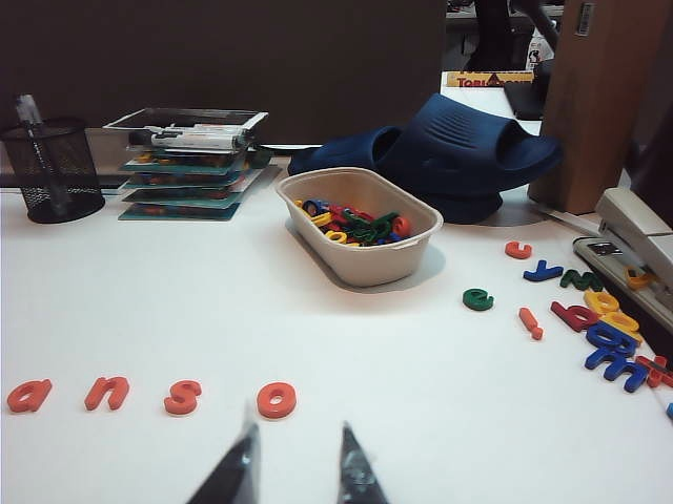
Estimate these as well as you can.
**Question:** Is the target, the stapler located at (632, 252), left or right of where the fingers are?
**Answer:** right

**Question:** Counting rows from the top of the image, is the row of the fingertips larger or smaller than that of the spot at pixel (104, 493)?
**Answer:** smaller

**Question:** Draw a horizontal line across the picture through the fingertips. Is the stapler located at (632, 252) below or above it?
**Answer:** above

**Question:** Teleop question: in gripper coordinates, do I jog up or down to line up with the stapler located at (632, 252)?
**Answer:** down

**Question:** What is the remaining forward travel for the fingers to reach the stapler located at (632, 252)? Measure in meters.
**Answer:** 0.282 meters

